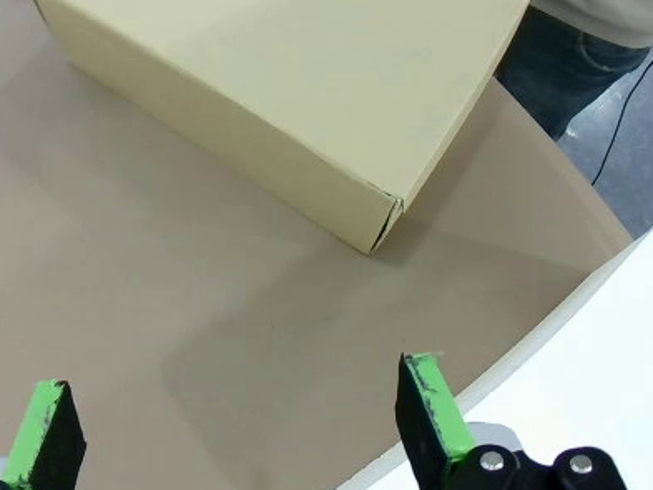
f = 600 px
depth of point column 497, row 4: 39.4cm
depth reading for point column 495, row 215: 48.5cm
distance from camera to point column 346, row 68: 37.2cm
